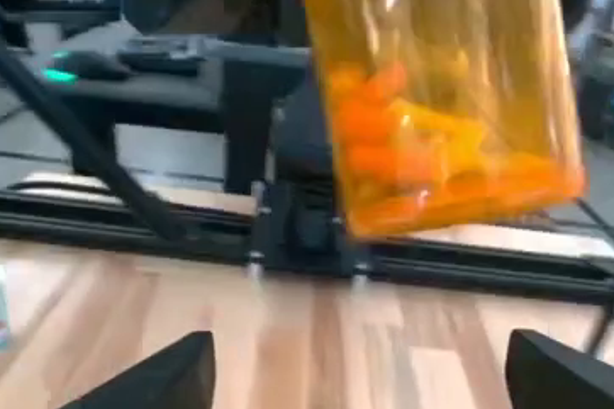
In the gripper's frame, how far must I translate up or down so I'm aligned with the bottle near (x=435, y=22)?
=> Up 6.1 centimeters.
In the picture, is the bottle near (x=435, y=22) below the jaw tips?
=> No.
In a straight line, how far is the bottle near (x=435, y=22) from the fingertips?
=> About 6.3 centimeters.
